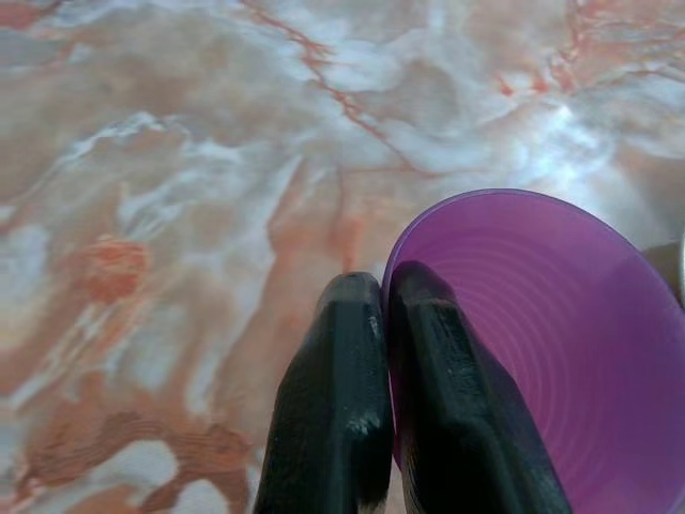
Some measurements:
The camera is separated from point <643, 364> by 11 centimeters.
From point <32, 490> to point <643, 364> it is 22 centimeters.
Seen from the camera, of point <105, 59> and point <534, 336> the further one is point <105, 59>.
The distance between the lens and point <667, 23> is 31 centimeters.
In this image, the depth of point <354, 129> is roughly 27 centimeters.
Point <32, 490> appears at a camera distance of 17 centimeters.
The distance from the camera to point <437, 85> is 29 centimeters.
